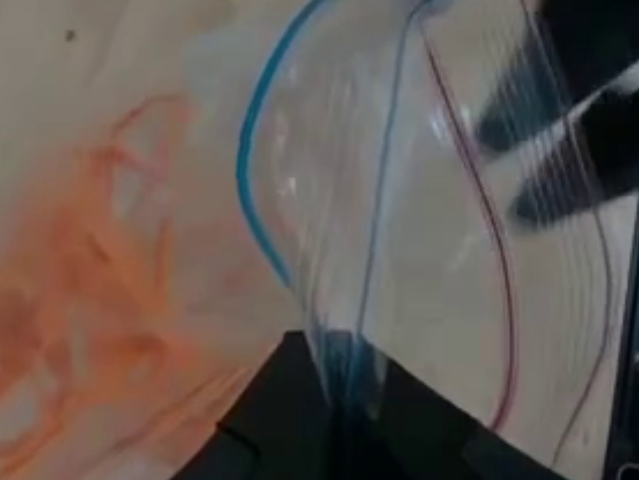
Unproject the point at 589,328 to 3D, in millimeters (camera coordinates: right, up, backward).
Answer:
(167, -55, -480)

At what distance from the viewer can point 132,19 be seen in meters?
0.29

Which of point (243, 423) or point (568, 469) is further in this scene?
point (568, 469)

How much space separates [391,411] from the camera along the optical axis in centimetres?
7.9

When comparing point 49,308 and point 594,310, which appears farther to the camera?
point 594,310

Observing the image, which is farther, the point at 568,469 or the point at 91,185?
the point at 568,469

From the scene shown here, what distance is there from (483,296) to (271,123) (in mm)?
160

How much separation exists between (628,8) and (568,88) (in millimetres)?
27

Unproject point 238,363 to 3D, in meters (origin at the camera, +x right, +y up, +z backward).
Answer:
(-0.034, -0.051, -0.307)

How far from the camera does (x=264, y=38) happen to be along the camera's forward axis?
13.27 inches

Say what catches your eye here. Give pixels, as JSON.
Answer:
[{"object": "zip strip", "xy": [374, 236]}]

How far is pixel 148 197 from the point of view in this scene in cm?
28.9

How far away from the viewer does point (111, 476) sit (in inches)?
10.48

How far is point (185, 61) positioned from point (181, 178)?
0.165ft

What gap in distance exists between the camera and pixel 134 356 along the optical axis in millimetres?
277

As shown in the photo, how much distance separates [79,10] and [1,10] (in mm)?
31

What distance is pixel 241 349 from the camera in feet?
1.01

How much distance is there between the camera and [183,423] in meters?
0.29
